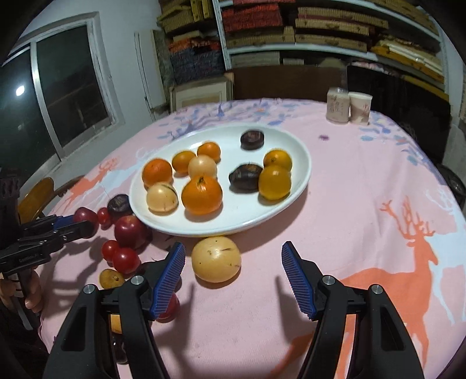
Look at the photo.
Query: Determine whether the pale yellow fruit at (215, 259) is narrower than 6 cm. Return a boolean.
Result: True
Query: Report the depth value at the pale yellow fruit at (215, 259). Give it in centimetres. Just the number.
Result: 13.4
